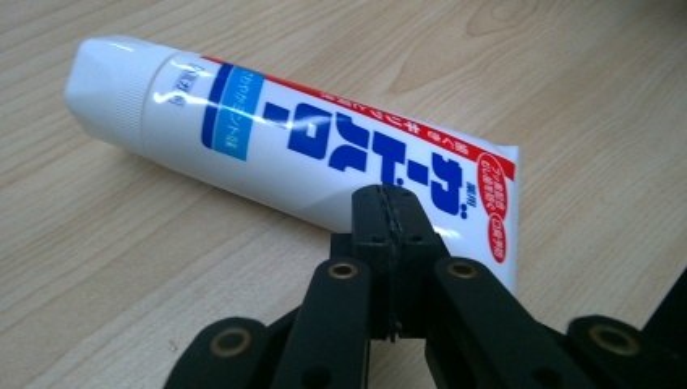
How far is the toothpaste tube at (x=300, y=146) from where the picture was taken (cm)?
10.4cm
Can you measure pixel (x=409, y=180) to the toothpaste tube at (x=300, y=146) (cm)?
3.5cm
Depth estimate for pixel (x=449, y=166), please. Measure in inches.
4.6in
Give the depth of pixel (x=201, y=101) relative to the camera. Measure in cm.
10.2cm
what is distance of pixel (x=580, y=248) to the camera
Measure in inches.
5.2in
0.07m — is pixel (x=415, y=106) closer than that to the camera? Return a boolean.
false
